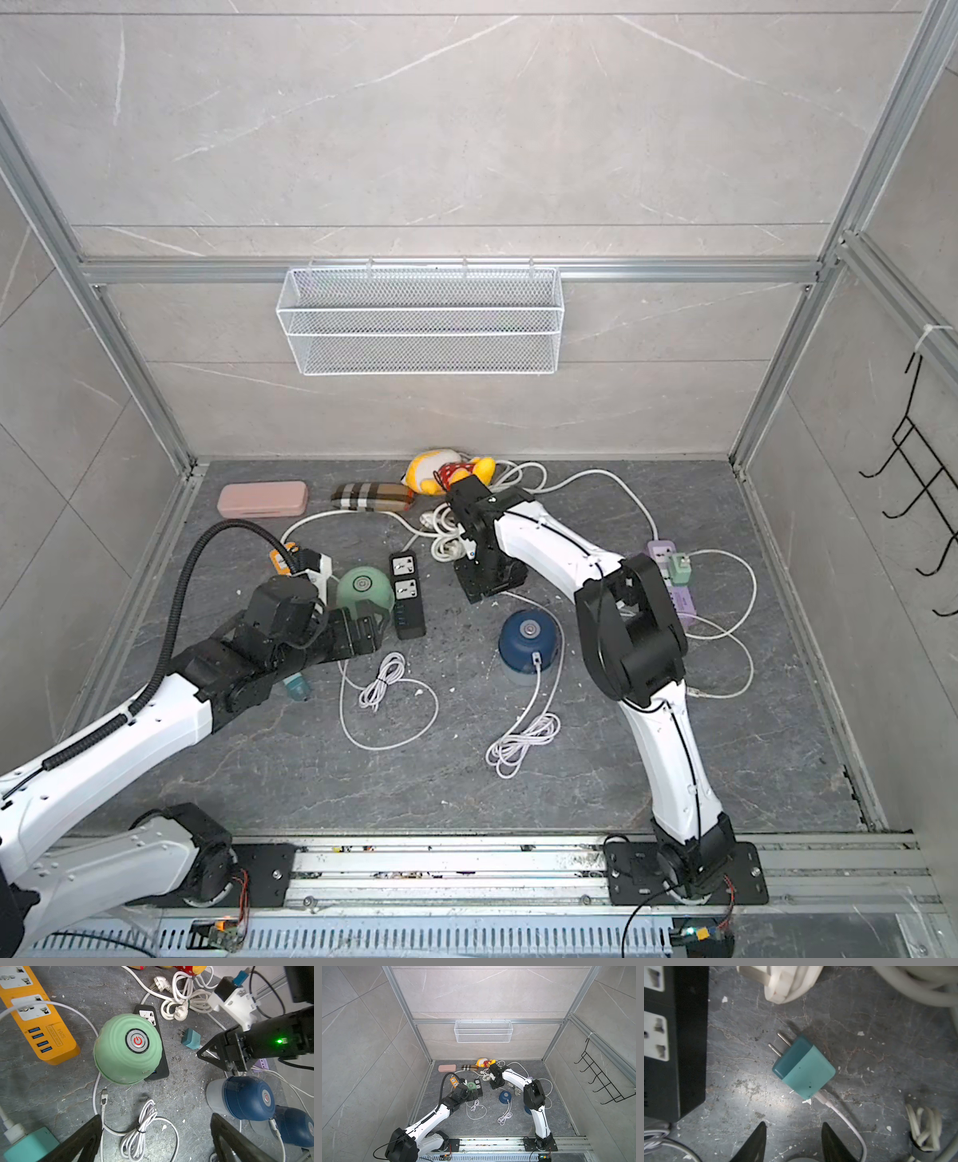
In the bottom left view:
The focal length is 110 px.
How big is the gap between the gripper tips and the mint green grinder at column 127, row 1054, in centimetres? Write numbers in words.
seven centimetres

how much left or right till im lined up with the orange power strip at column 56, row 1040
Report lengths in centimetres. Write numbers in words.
left by fifteen centimetres

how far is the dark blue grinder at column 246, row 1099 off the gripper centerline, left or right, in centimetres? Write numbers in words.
right by seventeen centimetres

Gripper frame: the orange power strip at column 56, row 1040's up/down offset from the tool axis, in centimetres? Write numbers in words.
up by four centimetres

